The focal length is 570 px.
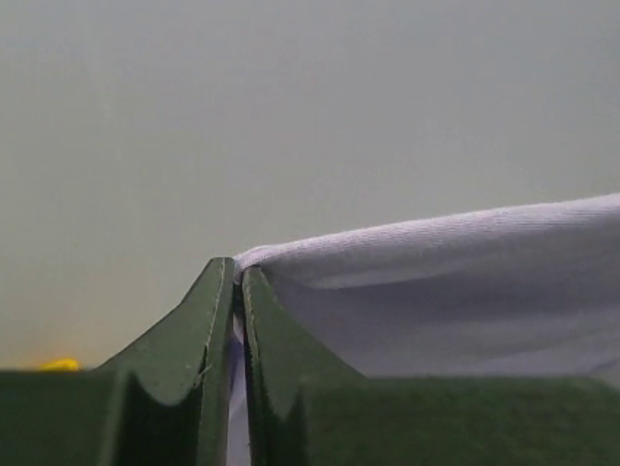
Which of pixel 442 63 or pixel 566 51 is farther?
pixel 566 51

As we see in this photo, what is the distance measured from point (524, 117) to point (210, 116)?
0.470 m

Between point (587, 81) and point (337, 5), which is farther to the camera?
point (587, 81)

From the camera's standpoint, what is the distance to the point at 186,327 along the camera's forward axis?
0.096 m

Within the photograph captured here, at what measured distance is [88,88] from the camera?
1.967 ft

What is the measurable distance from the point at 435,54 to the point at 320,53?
0.162 meters

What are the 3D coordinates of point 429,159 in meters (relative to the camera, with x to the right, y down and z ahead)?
(0.169, -0.105, 0.842)

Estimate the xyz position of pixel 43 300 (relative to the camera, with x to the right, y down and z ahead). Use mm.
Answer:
(-349, 89, 718)

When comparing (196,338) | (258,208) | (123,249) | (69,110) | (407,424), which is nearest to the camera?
(407,424)

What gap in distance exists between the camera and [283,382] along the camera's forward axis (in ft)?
0.243

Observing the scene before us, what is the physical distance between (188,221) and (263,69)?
21.9 centimetres

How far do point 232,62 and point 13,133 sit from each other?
0.259 meters

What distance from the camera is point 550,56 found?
82.5cm

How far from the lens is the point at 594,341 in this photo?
22.0 cm

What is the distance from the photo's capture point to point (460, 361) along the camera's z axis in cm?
21.1

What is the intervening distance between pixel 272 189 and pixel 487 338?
0.575 meters

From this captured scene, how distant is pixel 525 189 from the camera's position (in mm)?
949

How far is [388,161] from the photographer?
81.6 cm

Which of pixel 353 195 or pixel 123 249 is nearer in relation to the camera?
pixel 123 249

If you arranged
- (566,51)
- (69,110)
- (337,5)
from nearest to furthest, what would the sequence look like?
(69,110), (337,5), (566,51)

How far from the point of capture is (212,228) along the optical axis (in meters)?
0.764

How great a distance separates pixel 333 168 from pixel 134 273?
0.304 m

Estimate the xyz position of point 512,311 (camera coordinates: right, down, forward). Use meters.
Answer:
(0.068, 0.027, 0.206)
